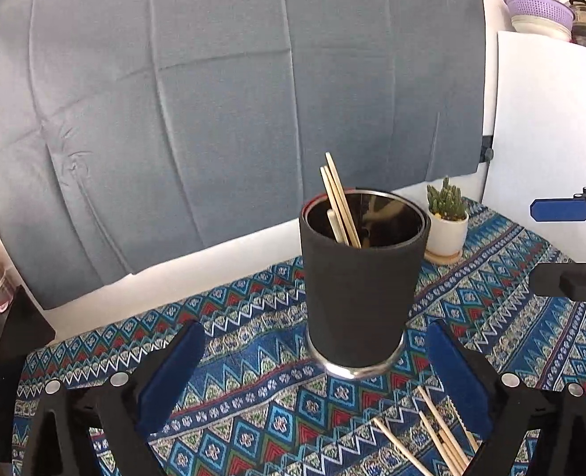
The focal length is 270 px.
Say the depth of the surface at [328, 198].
about 0.246 metres
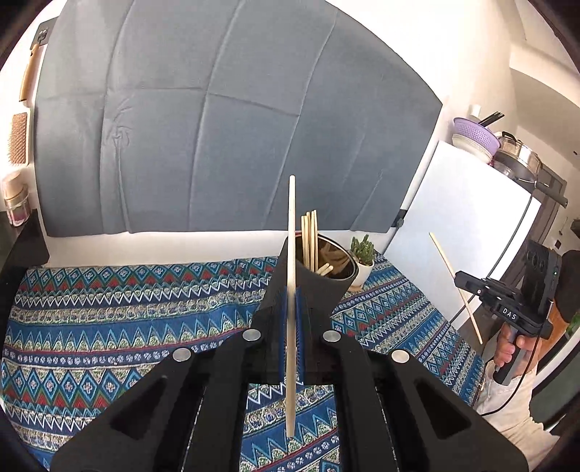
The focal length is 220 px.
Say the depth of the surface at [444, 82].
about 0.545 metres
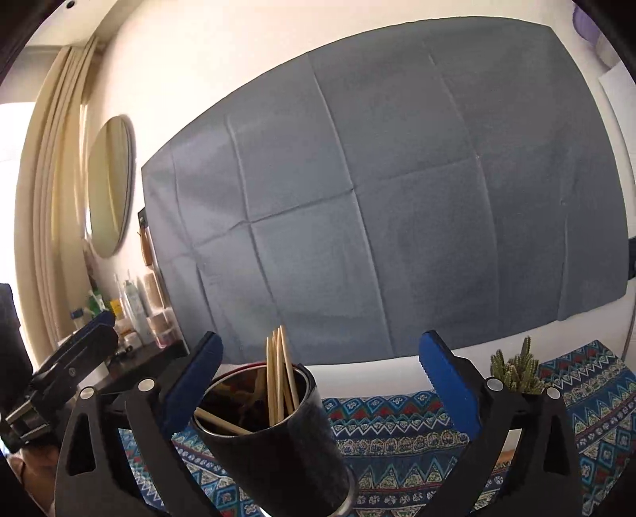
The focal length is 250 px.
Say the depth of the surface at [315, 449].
about 0.138 metres
